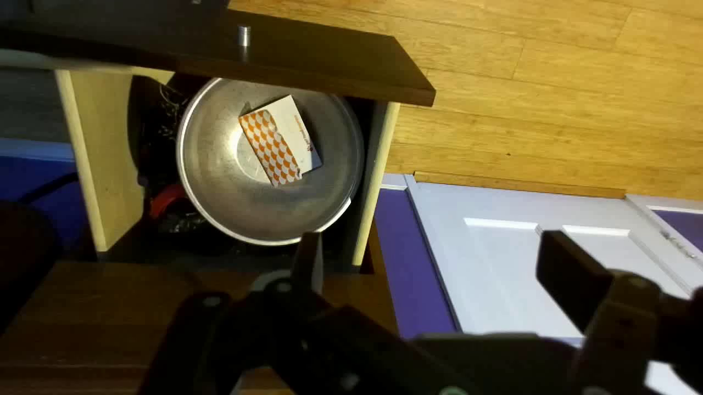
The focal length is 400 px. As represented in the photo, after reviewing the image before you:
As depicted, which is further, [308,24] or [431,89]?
[308,24]

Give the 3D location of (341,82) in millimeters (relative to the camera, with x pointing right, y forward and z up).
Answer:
(-10, 342, 100)

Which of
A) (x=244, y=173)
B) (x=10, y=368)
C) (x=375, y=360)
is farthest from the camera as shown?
(x=244, y=173)

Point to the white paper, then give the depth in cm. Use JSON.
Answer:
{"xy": [296, 134], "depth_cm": 48.2}

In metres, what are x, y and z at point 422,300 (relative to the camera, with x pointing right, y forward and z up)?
(0.178, 1.042, -0.262)

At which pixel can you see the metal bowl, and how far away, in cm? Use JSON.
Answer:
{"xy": [323, 203], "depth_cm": 47.3}

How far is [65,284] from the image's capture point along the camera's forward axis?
39.3cm

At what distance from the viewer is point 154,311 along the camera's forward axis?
0.38m

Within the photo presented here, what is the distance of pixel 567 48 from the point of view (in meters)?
1.36

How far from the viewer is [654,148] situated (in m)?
1.60

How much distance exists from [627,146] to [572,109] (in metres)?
0.31

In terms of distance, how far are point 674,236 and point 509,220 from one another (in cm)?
64.5

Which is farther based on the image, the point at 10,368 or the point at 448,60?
the point at 448,60

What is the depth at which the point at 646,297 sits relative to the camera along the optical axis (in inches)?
4.28

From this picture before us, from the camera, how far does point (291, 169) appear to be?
476mm

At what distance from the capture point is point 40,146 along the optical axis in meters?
1.32

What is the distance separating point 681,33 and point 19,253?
6.320ft

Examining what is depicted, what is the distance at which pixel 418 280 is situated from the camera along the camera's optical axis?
110.7 cm

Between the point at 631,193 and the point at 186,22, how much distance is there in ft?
6.18
